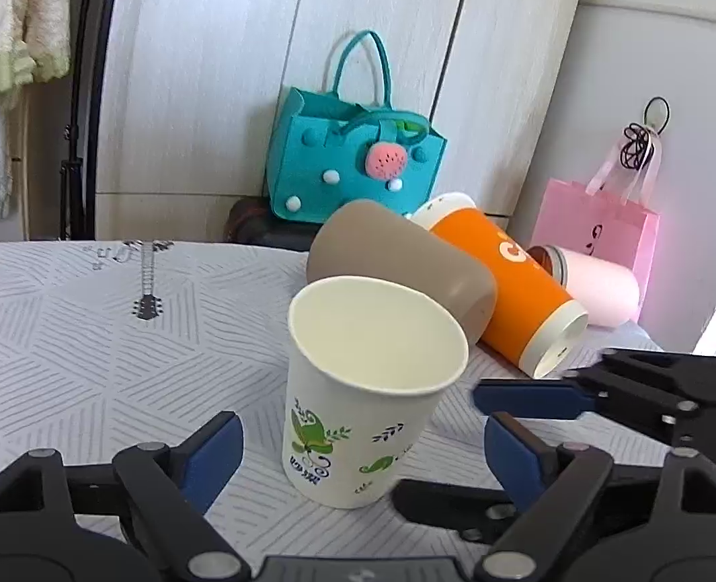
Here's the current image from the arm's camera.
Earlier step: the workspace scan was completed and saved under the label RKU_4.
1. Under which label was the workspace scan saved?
RKU_4
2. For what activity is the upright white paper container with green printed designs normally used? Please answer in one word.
Drinking
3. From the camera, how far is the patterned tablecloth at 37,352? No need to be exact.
23cm
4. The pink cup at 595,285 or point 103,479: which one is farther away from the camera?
The pink cup at 595,285
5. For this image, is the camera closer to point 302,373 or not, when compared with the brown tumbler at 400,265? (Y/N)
Y
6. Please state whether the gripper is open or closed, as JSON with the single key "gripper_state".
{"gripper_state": "open"}
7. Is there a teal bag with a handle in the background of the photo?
Yes, a teal bag with a handle is in the background.
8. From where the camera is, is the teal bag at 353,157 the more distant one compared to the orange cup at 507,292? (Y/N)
Y
